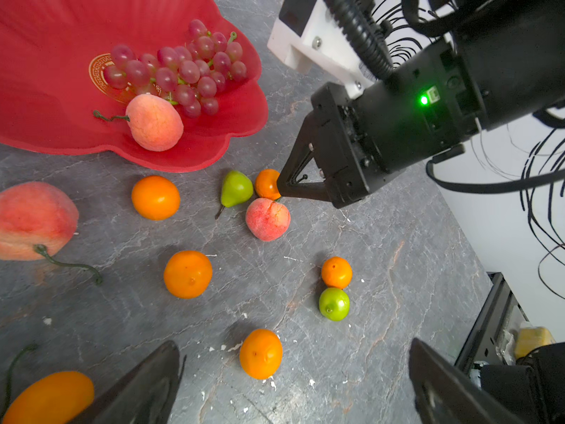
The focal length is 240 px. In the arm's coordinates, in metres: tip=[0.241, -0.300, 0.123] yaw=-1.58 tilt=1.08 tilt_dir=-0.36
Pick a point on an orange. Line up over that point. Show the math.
Orange: pixel (260, 355)
Going straight down, the gripper lands at: (210, 355)
Offset right in the image ≈ 0.029 m
Offset up in the image ≈ -0.001 m
Image right, in the arm's axes = (cos(yaw), sin(yaw)) = (cos(-1.58), sin(-1.58)) = (-0.009, -1.000)
Image up, in the arm's axes = (-sin(yaw), cos(yaw)) = (1.000, -0.009)
Move = offset right × image right + offset up × image up = 0.029 × (-0.009, -1.000) + (-0.001) × (1.000, -0.009) = (-0.001, -0.029) m
Goal = tip + move = (0.241, -0.300) + (-0.001, -0.029) = (0.240, -0.329) m
Distance to move = √((-0.001)² + (-0.029)²) = 0.029 m
Lined up before moving (within 0.02 m)? 0.029 ≥ 0.02, so no
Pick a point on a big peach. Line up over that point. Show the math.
Big peach: pixel (30, 215)
Going straight down, the gripper lands at: (210, 355)
Offset right in the image ≈ -0.116 m
Offset up in the image ≈ 0.062 m
Image right, in the arm's axes = (cos(yaw), sin(yaw)) = (cos(-1.58), sin(-1.58)) = (-0.009, -1.000)
Image up, in the arm's axes = (-sin(yaw), cos(yaw)) = (1.000, -0.009)
Move = offset right × image right + offset up × image up = -0.116 × (-0.009, -1.000) + 0.062 × (1.000, -0.009) = (0.063, 0.115) m
Goal = tip + move = (0.241, -0.300) + (0.063, 0.115) = (0.304, -0.185) m
Distance to move = √(0.063² + 0.115²) = 0.131 m
Lined up before moving (within 0.02 m)? 0.131 ≥ 0.02, so no
